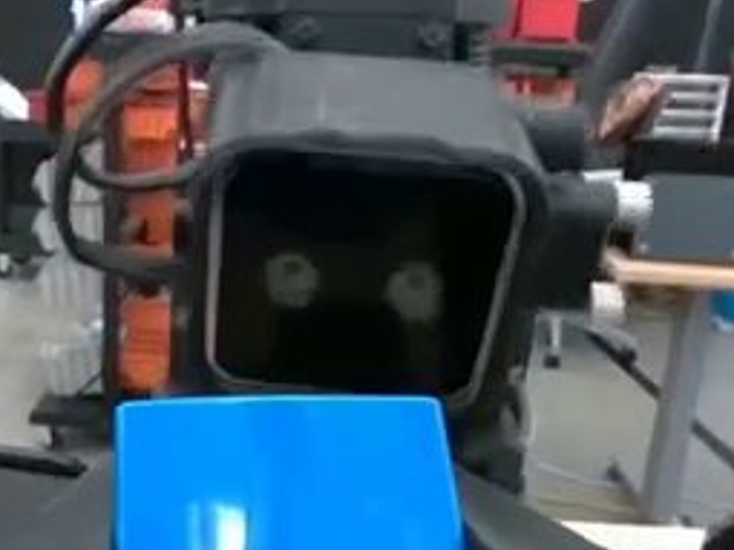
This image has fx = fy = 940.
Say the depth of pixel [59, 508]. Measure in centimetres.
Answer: 8.4
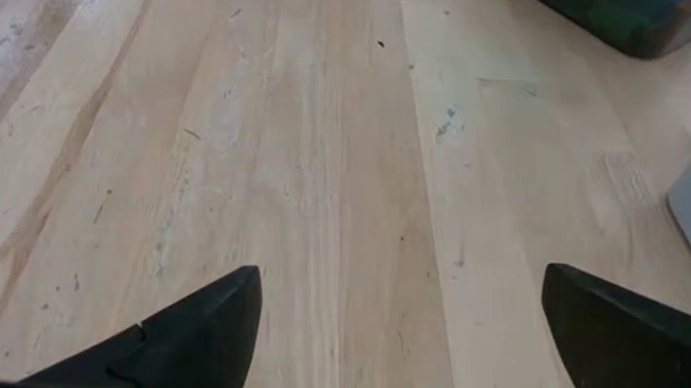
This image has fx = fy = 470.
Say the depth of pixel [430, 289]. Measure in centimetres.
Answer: 21.6
